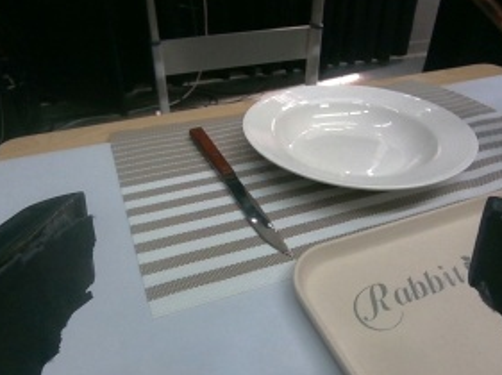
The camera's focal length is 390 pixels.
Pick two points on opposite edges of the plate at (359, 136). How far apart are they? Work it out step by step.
Real span ≈ 20.7 cm
Opposite edges: (243, 126), (478, 148)
Span in the image = √((478 - 243)² + (148 - 126)²) = 236 px
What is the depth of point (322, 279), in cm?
25.7
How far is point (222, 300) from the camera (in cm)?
24.6
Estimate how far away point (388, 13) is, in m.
2.474
